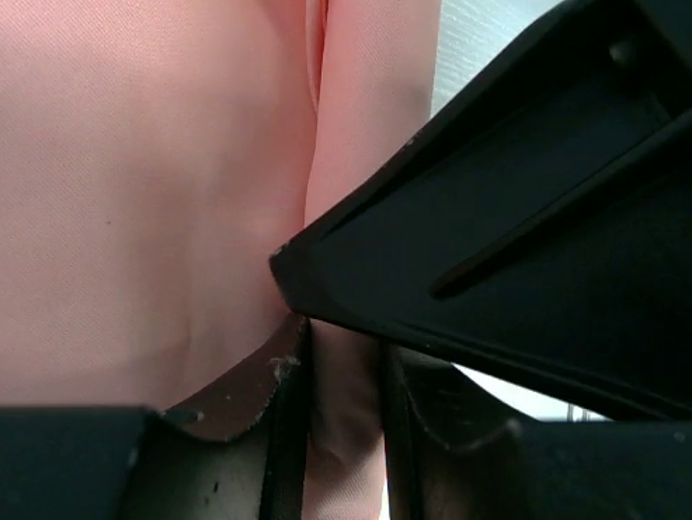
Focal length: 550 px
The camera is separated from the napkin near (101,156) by 11.1 centimetres.
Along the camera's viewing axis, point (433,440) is 6.7 centimetres out.
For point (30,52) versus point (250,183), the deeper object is point (250,183).
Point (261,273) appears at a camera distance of 14.0 centimetres.
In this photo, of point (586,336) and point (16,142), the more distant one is point (16,142).
